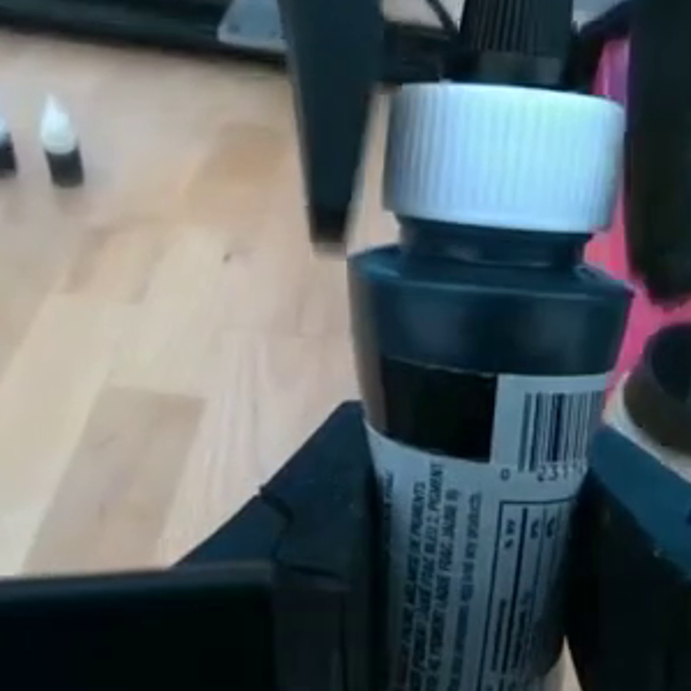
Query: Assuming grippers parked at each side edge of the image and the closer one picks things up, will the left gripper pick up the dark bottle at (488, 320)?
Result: No.
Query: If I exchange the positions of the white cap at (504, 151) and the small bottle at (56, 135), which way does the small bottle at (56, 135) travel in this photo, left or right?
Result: Right.
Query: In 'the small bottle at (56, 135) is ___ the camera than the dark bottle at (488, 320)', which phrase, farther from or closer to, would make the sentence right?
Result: Farther from.
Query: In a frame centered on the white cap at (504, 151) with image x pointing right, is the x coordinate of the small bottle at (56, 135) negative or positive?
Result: Negative.
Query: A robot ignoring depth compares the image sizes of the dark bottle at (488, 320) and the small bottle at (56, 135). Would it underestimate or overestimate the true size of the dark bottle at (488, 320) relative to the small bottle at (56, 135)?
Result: Overestimate.
